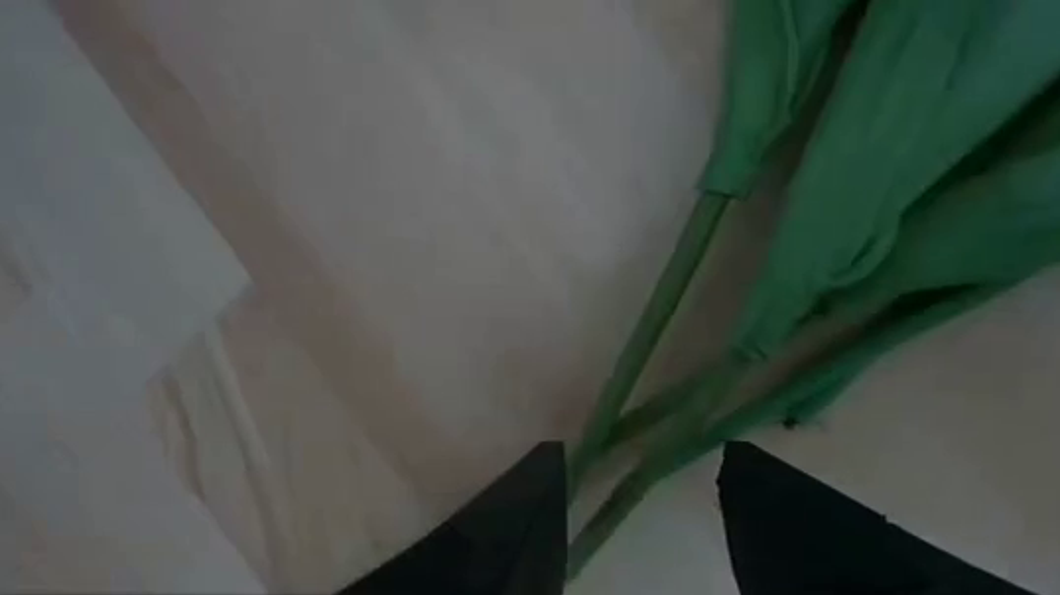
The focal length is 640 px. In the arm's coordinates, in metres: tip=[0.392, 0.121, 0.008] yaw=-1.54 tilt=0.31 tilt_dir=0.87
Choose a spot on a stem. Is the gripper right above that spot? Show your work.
Stem: at (647, 463)
Going straight down, the gripper lands at: (658, 446)
Error right in the picture: about -0.002 m
Error up in the picture: about -0.004 m
Picture right, in the arm's axes = (cos(yaw), sin(yaw)) = (cos(-1.54), sin(-1.54)) = (0.031, -1.000)
Picture up, in the arm's axes = (-sin(yaw), cos(yaw)) = (1.000, 0.031)
Move = error right * picture right + error up * picture up = -0.002 * (0.031, -1.000) + (-0.004) * (1.000, 0.031) = (-0.004, 0.002) m
Goal = tip + move = (0.392, 0.121) + (-0.004, 0.002) = (0.388, 0.123) m
Length of the move = sqrt((-0.004)^2 + 0.002^2) = 0.004 m
Lined up (within 0.02 m)? 0.004 < 0.02, so yes
